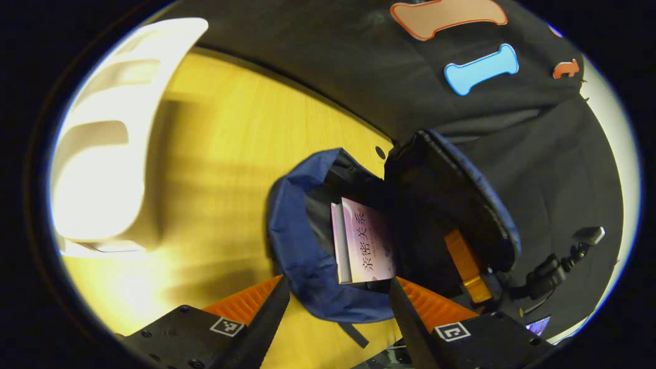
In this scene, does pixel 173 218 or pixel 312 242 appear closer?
pixel 173 218

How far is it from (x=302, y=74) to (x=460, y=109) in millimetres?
507

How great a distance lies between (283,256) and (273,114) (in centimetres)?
31.9

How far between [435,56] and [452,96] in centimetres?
18.8

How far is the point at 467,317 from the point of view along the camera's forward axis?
2.55 inches

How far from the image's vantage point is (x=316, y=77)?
0.44 metres

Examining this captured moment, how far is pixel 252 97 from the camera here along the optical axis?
0.37 meters

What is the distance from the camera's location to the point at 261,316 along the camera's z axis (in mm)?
81

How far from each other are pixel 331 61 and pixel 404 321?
0.52 meters

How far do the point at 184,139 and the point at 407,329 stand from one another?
35.9cm

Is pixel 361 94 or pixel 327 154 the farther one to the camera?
pixel 361 94

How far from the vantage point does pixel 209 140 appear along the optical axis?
0.27 meters

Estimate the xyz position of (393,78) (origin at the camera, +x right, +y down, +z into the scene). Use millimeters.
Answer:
(162, -316, 429)

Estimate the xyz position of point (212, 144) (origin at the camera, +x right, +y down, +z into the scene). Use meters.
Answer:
(-0.185, -0.075, 0.274)

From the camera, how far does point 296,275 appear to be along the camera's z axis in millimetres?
251

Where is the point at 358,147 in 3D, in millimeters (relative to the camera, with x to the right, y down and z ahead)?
(87, -121, 560)

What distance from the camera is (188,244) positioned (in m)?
0.19

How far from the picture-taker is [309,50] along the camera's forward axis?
347 millimetres

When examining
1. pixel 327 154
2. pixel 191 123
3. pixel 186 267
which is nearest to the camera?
pixel 186 267

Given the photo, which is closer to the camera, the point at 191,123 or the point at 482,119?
the point at 191,123

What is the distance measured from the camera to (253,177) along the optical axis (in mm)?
304

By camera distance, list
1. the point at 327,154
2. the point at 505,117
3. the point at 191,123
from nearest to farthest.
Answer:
1. the point at 191,123
2. the point at 327,154
3. the point at 505,117

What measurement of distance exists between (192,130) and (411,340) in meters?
0.38
